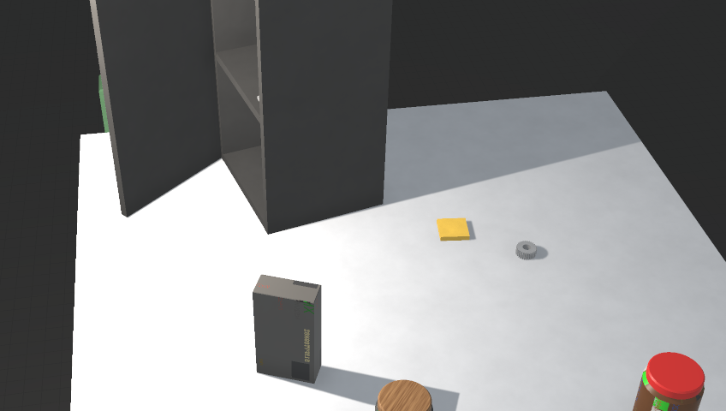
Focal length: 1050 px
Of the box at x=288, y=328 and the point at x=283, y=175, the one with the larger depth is the point at x=283, y=175.
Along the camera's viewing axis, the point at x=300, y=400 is 1.50 m out.
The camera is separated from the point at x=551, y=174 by 1.94 m.
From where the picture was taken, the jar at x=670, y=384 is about 1.39 m away.
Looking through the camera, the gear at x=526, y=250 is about 1.75 m away.
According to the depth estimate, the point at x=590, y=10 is 4.33 m from the camera.
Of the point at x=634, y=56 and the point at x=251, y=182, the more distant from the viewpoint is the point at x=634, y=56.
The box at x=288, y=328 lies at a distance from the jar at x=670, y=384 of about 0.52 m.
